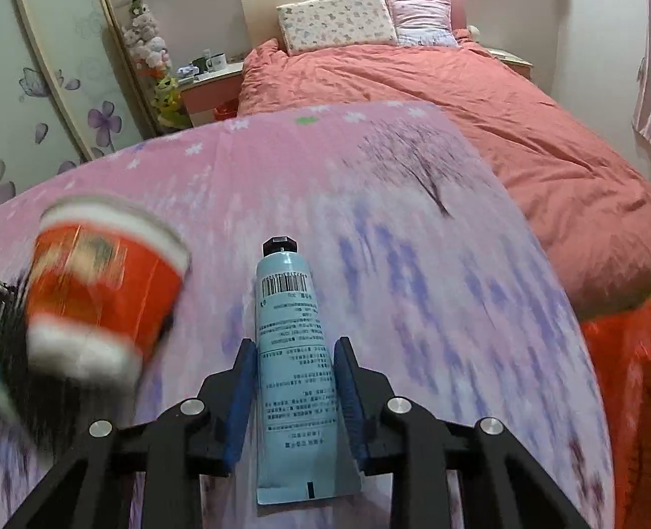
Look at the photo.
Pixel column 135, row 294 is how far from the camera? Measure in millimeters. A rough figure will do.
Answer: 115 mm
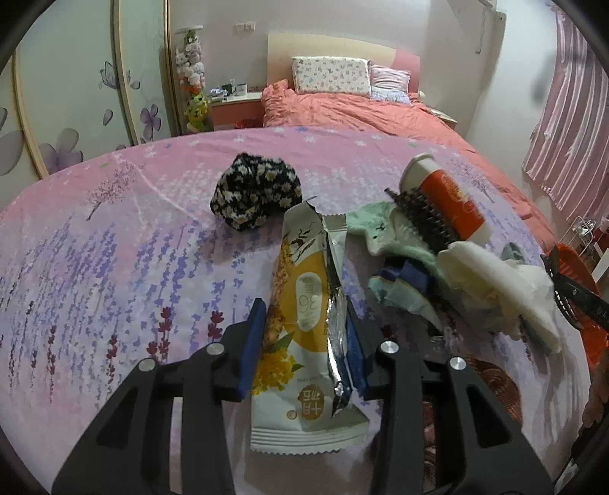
Pixel column 345, row 82 is how far from the camera? Measure in millimeters. A rough figure will do.
Answer: 1556 mm
